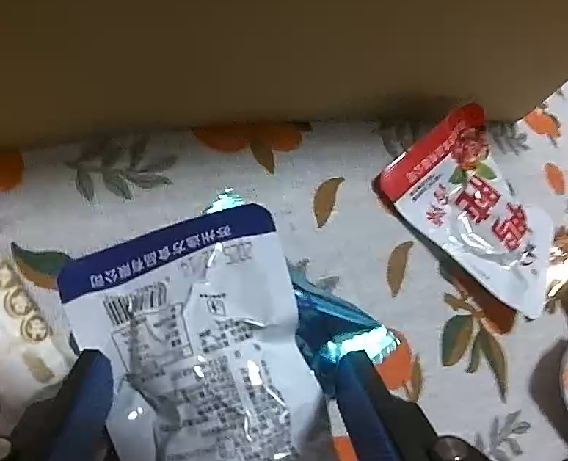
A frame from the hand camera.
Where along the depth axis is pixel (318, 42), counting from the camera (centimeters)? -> 12.9
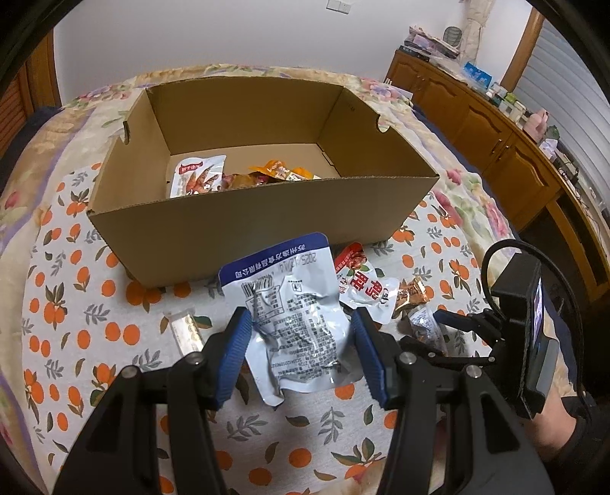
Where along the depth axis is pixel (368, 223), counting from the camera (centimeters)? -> 24.1
